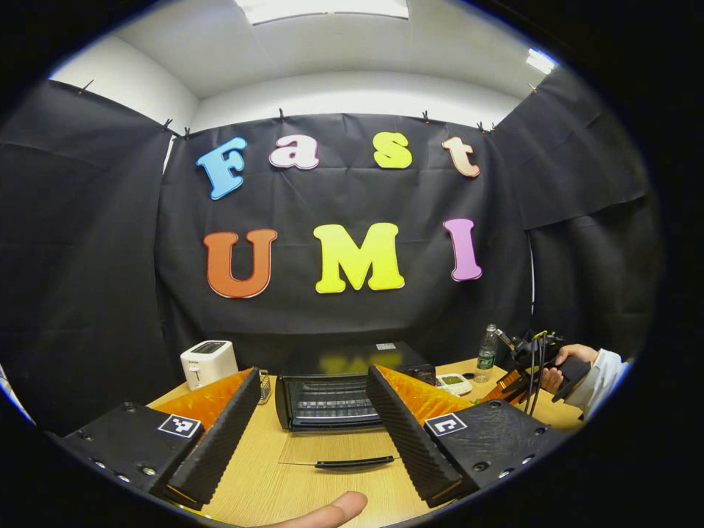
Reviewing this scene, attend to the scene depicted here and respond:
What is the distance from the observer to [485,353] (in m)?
0.58

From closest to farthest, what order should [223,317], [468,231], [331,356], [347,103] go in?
[331,356]
[223,317]
[468,231]
[347,103]

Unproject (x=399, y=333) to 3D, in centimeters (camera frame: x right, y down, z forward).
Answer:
(19.0, 30.1, 86.2)

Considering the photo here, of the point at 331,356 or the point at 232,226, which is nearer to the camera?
the point at 331,356

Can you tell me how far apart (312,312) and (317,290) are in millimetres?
92

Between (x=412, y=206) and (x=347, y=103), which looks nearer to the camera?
(x=412, y=206)

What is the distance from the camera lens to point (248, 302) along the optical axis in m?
0.82

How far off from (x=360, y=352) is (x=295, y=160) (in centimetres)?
92.5

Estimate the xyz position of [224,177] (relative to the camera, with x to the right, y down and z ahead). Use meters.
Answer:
(-0.571, -0.463, 0.902)

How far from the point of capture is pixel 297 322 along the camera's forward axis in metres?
0.83

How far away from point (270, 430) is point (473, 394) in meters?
0.56

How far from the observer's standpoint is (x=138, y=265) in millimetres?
657

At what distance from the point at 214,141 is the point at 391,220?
1023mm

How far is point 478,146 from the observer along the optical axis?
3.289ft

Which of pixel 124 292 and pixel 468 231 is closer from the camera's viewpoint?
pixel 124 292

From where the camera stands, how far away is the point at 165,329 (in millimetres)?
744

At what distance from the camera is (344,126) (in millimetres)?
1004

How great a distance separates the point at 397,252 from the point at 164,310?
103.8 cm

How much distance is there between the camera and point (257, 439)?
35.1 centimetres

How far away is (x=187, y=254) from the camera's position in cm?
81.1

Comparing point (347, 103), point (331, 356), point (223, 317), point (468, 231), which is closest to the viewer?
point (331, 356)

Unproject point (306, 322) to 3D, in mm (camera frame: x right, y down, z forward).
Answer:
(-166, 246, 833)

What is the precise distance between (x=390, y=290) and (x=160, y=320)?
3.230 feet
